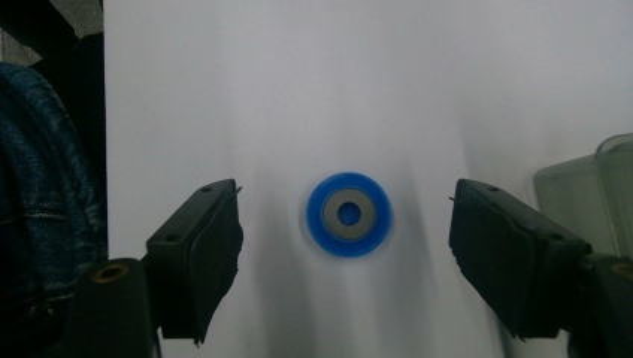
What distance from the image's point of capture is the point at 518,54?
0.125 m

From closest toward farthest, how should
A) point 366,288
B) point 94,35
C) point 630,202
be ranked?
point 630,202
point 366,288
point 94,35

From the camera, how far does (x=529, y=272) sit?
6.4cm

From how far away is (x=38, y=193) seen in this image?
17.3 cm

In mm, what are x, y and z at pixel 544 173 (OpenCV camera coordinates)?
(80, -2, 113)

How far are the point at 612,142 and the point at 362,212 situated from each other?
70 millimetres

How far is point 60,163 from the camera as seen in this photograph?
0.190 metres

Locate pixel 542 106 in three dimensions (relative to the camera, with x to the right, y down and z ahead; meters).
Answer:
(0.086, -0.027, 0.122)

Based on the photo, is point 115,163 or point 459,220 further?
point 115,163

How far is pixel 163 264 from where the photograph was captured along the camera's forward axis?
6.2 cm

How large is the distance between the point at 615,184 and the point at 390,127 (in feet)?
0.217

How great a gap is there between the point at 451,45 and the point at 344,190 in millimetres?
73

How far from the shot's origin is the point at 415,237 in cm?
11.7

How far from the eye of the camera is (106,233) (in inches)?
7.18

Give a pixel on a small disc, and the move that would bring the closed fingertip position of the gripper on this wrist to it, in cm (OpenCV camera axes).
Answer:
(348, 215), offset (0.2, 0.6, 0.0)

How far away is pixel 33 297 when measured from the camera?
0.154 metres

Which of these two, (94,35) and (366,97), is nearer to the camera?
(366,97)
